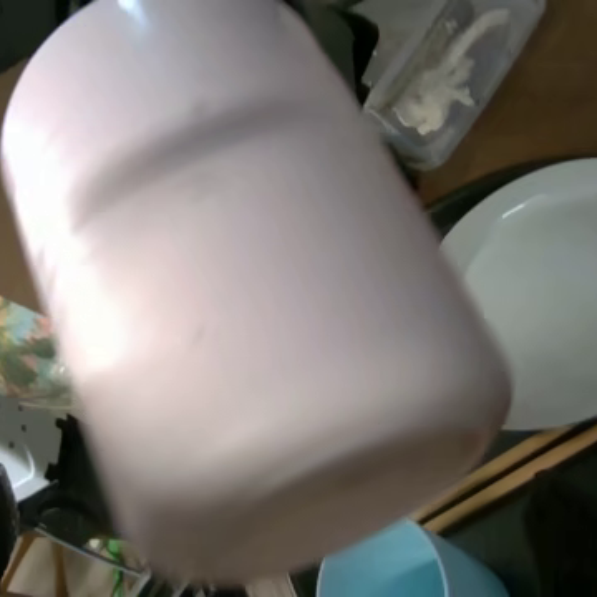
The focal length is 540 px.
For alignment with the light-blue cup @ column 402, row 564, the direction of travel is right.
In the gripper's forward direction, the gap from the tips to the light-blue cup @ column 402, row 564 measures 14.9 cm.
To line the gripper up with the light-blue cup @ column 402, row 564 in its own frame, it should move 7.8 cm right and 20.1 cm down.
